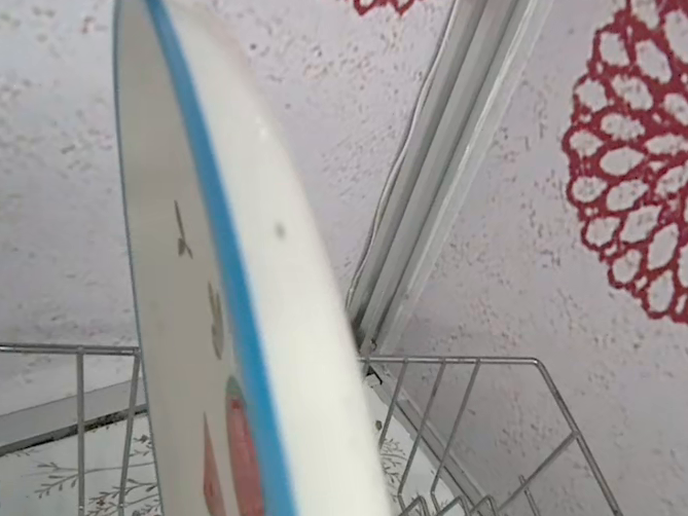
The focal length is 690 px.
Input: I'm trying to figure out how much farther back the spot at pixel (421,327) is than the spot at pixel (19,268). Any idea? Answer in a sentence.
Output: From the camera, the spot at pixel (421,327) is more distant than the spot at pixel (19,268) by 18.6 cm.
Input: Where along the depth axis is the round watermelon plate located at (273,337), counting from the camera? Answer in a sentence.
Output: The camera is separated from the round watermelon plate located at (273,337) by 6.3 cm.
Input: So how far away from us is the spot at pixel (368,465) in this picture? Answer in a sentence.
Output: The picture puts the spot at pixel (368,465) at a depth of 6.3 cm.
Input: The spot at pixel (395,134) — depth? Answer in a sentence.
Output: The z-distance from the camera to the spot at pixel (395,134) is 53.5 cm.
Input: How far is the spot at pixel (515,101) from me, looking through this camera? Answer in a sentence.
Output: Relative to the camera, the spot at pixel (515,101) sits at a depth of 49.5 cm.
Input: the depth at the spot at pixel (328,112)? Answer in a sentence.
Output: Measured from the camera, the spot at pixel (328,112) is 48.3 cm away.
